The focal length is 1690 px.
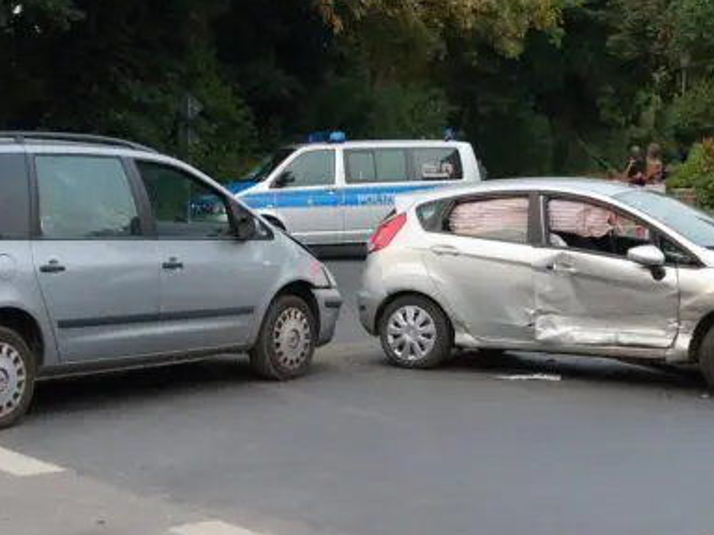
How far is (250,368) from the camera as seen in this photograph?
13710 mm

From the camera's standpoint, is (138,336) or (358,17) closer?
(138,336)

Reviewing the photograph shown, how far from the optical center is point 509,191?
1367 cm

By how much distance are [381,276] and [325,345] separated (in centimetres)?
93

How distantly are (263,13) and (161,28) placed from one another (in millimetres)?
4831

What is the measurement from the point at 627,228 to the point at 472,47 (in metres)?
34.1

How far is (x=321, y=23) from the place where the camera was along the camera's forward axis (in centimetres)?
3523

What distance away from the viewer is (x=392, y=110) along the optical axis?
40.4 meters

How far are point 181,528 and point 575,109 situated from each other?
5306 centimetres

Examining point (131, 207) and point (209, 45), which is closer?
point (131, 207)

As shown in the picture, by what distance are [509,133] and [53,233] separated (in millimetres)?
45149

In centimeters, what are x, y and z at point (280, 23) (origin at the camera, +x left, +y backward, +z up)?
(158, -3518, 506)

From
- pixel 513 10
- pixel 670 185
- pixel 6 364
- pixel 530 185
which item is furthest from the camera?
pixel 513 10

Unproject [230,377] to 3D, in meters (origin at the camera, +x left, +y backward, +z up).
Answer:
(0.99, -13.23, -0.86)

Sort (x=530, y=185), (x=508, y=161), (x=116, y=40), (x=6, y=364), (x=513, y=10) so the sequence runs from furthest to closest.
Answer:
1. (x=508, y=161)
2. (x=513, y=10)
3. (x=116, y=40)
4. (x=530, y=185)
5. (x=6, y=364)

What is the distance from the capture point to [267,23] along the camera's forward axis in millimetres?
35061

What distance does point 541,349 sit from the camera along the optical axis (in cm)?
1334

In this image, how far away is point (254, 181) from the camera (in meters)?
25.9

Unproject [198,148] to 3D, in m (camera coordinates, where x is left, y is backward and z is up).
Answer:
(2.95, -31.62, 2.22)

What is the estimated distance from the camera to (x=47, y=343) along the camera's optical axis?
11.0 meters

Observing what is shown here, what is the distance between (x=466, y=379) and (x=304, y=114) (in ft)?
75.4

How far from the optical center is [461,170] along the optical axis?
86.9 ft
